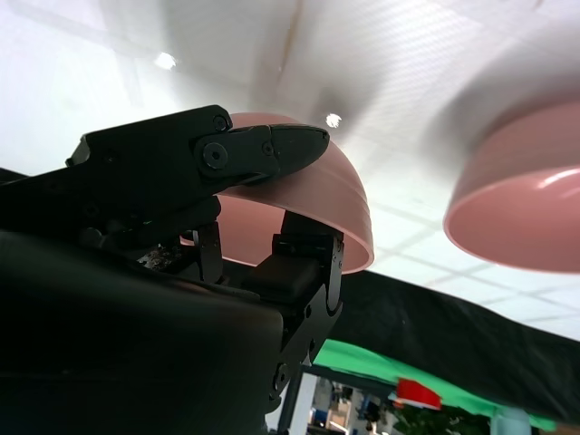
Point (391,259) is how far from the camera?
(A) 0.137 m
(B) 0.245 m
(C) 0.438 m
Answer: C
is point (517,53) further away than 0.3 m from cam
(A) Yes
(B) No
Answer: B
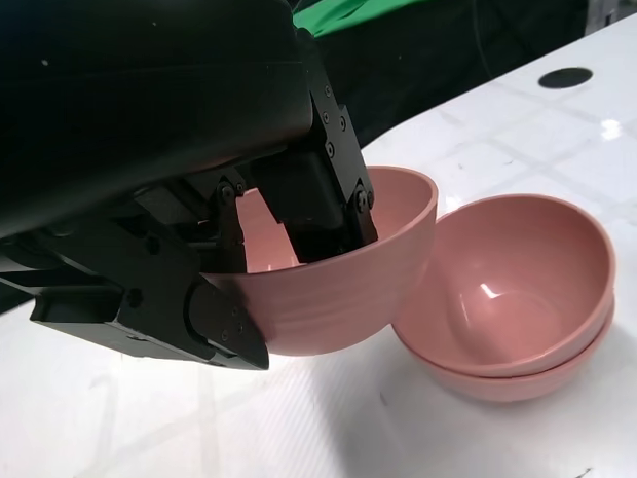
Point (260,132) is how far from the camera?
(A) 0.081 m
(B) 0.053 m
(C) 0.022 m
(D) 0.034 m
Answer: A
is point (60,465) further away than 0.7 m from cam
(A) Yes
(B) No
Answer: B
